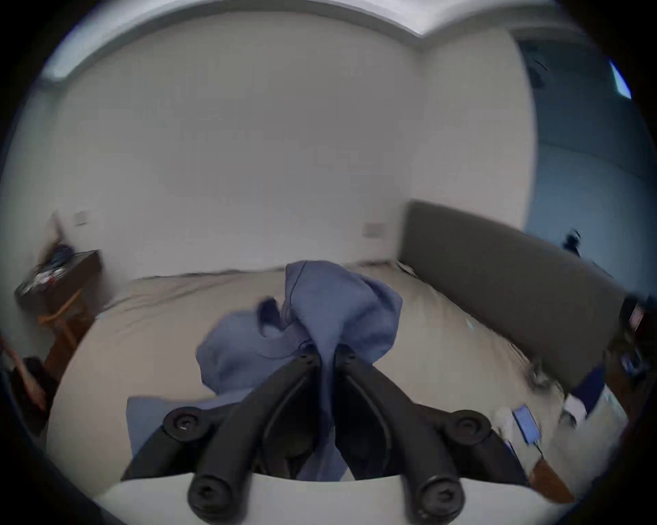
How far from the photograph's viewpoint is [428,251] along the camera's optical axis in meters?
1.144

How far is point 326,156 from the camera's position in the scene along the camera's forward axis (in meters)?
1.023

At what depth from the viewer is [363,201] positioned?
121.5cm

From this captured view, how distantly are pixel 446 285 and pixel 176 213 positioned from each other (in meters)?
1.610

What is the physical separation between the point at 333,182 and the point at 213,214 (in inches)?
28.67

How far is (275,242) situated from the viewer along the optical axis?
1.133 metres

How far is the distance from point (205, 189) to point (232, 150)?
0.251 meters

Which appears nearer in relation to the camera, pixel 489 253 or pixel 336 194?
pixel 489 253

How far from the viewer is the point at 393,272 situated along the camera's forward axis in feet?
4.264

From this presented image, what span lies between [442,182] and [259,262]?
126.6 cm

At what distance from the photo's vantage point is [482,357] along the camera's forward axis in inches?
22.67

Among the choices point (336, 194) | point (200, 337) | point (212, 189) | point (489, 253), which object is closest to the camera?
point (200, 337)

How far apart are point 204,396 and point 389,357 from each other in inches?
24.27

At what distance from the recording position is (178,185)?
79.9 cm

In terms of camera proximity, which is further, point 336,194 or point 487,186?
point 336,194

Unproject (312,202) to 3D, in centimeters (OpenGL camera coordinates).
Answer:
(-9.5, 36.3, -111.4)

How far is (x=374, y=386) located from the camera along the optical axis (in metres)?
0.068

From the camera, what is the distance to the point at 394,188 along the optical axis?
4.091ft

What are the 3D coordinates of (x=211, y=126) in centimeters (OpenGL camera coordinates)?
(-62.4, 72.9, -74.4)

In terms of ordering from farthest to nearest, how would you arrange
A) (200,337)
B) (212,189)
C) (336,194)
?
(336,194) → (212,189) → (200,337)

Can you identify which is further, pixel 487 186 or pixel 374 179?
pixel 374 179

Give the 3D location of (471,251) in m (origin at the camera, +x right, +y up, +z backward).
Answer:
(0.741, 0.060, -0.833)

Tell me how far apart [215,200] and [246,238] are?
0.927 ft
